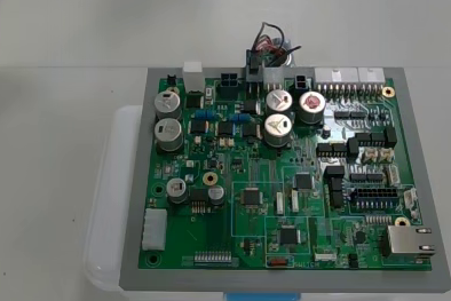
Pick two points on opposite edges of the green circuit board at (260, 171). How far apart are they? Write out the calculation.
Actual span ≈ 16.8 cm
Endpoints: (149, 171), (411, 171)
Apparent span = 411 − 149 = 262 px
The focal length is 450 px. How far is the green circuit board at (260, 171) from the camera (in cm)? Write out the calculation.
Depth = focal length × actual span ÷ apparent span = 450 × 16.8 ÷ 262 = 28.9 cm
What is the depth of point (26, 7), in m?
0.581
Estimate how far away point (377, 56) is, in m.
0.527
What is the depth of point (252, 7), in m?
0.574
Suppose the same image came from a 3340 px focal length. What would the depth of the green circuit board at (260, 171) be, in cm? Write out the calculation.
Depth = focal length × actual span ÷ apparent span = 3340 × 16.8 ÷ 262 = 214.2 cm
